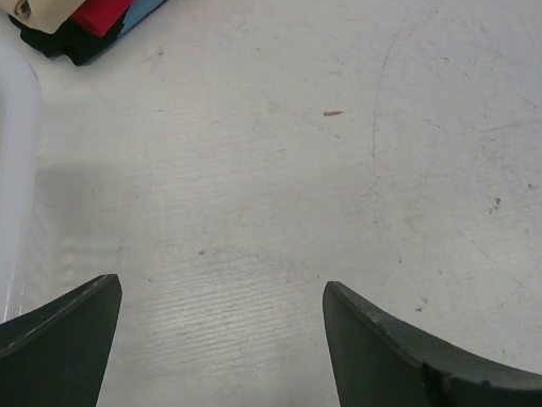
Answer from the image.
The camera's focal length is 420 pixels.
the beige cloth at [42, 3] horizontal offset from tool tip: 10.7cm left
the beige cloth camera depth: 23.7cm
